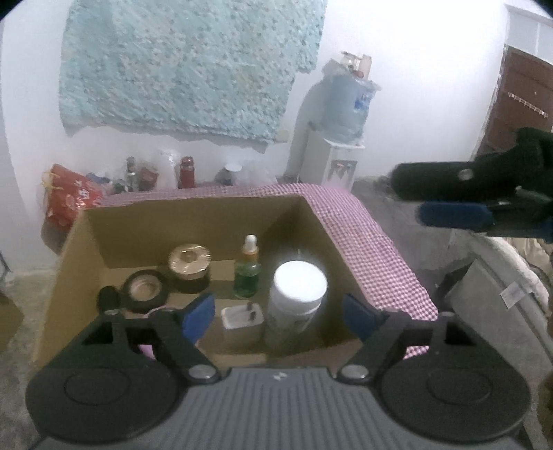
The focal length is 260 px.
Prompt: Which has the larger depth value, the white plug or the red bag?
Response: red bag

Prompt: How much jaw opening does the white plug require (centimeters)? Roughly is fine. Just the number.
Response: 5

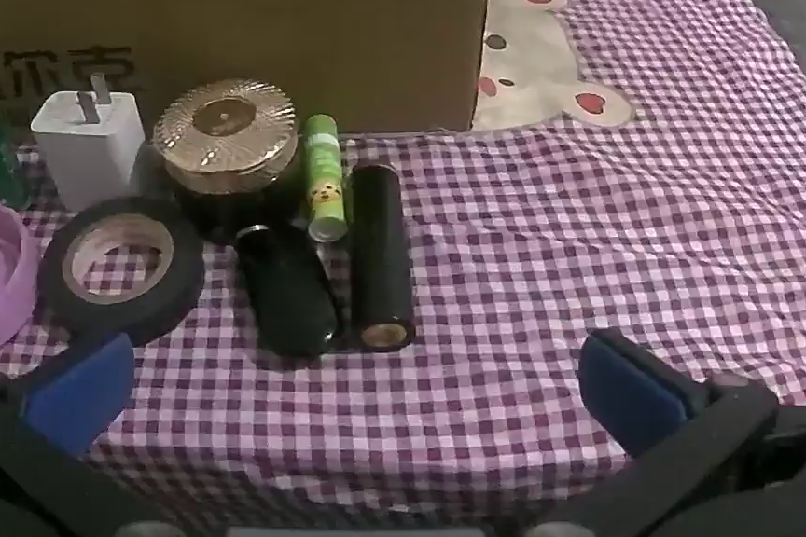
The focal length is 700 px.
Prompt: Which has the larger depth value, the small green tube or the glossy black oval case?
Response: small green tube

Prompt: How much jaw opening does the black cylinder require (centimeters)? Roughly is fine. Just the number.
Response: 2

